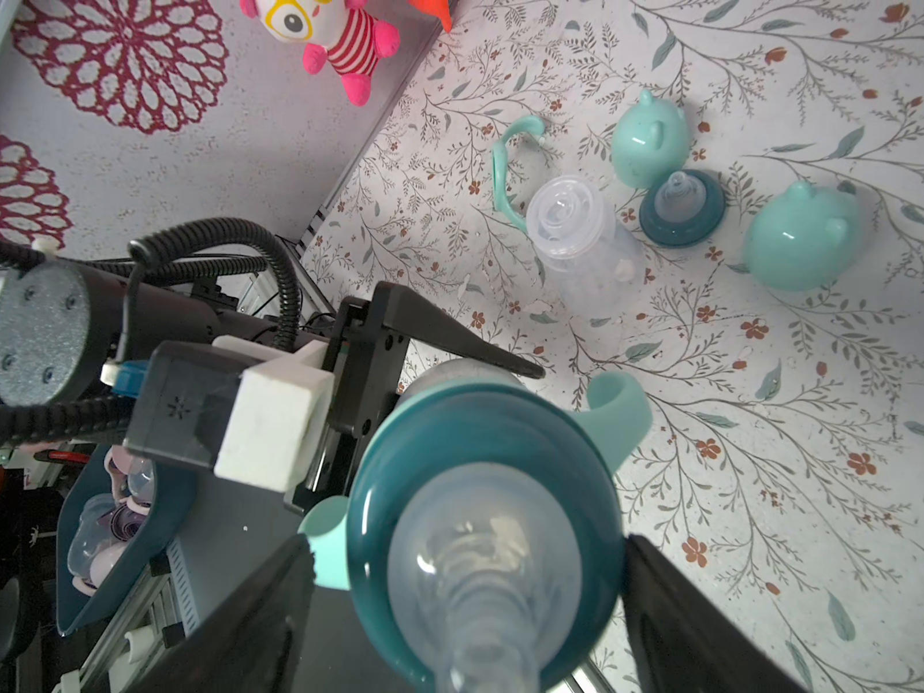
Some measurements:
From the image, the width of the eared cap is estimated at 0.07 m.
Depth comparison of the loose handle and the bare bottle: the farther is the loose handle.
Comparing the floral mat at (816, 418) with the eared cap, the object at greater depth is the eared cap.
